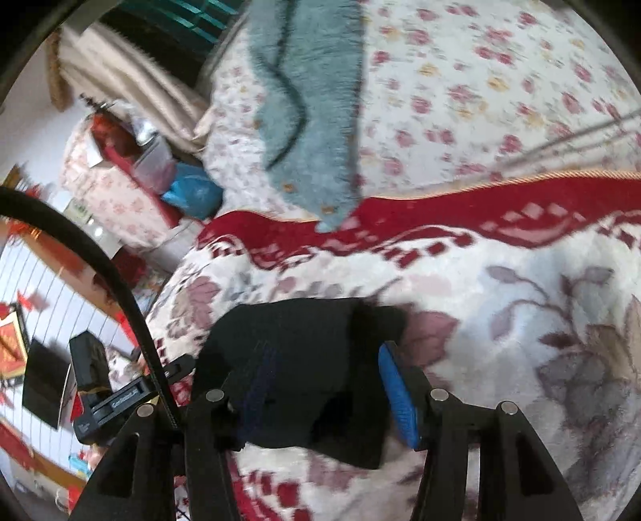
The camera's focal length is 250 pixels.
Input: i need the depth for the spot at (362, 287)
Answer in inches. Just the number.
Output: 10.6
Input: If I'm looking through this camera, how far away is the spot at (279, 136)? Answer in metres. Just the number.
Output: 0.430
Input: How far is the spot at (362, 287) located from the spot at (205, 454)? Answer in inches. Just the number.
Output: 9.3
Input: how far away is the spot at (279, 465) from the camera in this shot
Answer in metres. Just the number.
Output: 0.187
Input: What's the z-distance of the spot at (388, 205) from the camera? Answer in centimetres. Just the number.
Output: 36.8
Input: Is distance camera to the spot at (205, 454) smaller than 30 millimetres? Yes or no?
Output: no
